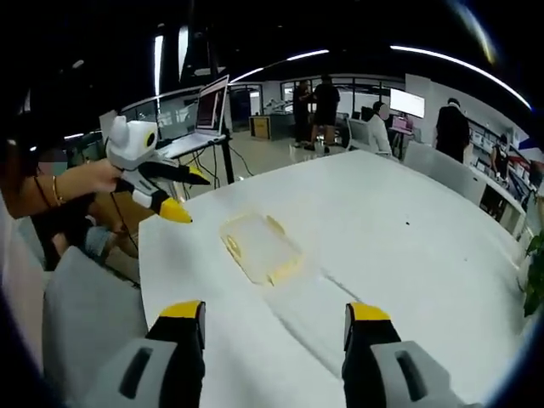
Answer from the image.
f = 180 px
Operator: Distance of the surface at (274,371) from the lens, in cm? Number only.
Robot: 15.8
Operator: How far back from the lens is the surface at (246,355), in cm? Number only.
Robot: 17.7
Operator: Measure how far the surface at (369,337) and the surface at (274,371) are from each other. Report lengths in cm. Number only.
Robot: 16.4
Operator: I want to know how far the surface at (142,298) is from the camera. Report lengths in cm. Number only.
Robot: 23.8
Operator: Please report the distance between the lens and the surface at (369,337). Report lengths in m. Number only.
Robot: 0.066
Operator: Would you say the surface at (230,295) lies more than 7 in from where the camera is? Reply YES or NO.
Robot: YES
